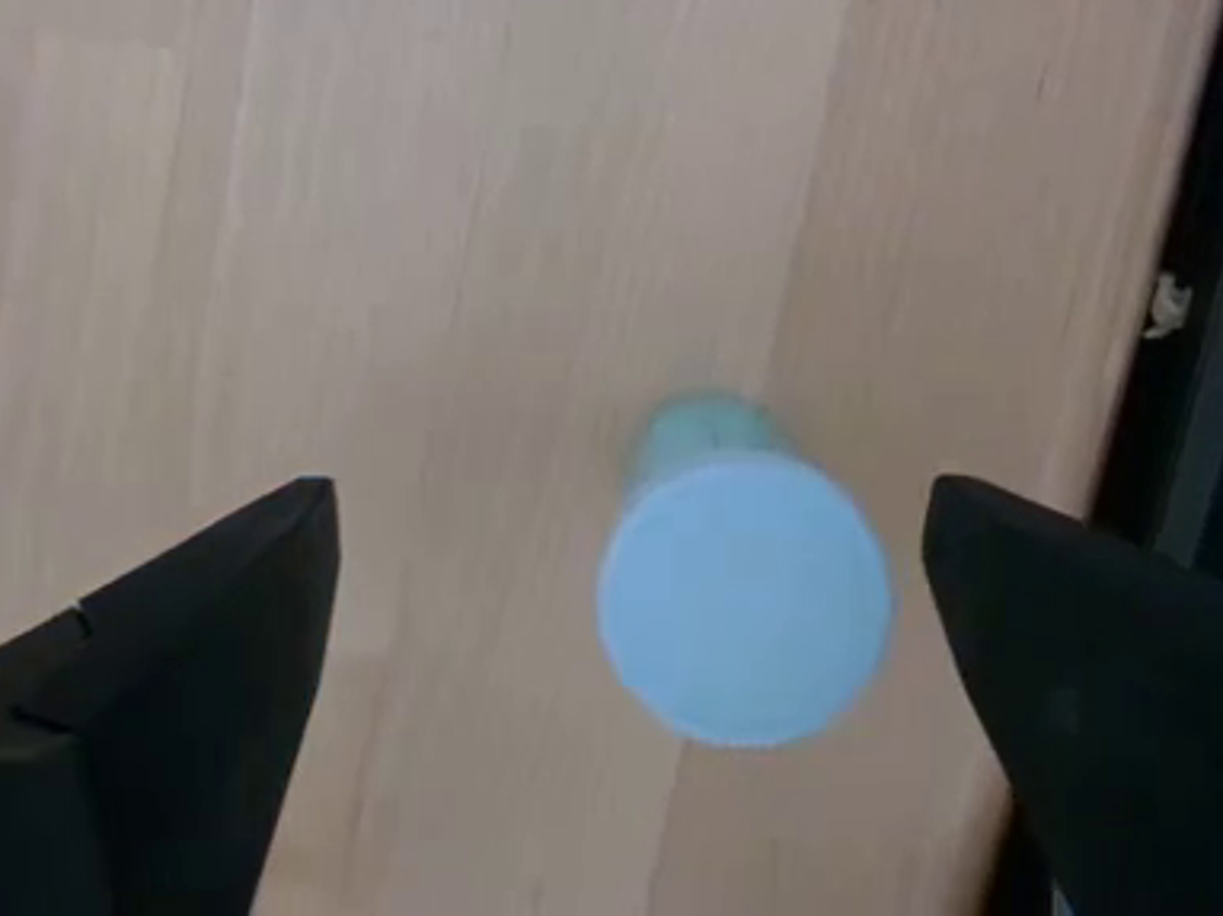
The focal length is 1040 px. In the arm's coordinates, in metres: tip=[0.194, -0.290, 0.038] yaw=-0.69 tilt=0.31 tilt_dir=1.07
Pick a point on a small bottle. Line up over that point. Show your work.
Small bottle: at (739, 601)
Spot straight below the gripper: (625, 532)
Offset right in the image: about 0.010 m
Offset up in the image: about -0.002 m
Image right, in the arm's axes = (cos(yaw), sin(yaw)) = (cos(-0.69), sin(-0.69)) = (0.771, -0.637)
Image up, in the arm's axes = (-sin(yaw), cos(yaw)) = (0.637, 0.771)
Move = offset right * image right + offset up * image up = 0.010 * (0.771, -0.637) + (-0.002) * (0.637, 0.771) = (0.006, -0.008) m
New position = tip + move = (0.194, -0.290) + (0.006, -0.008) = (0.200, -0.298) m
Distance to move = sqrt(0.006^2 + (-0.008)^2) = 0.010 m
Lined up to begin with (within 0.02 m)? 0.010 < 0.02, so yes
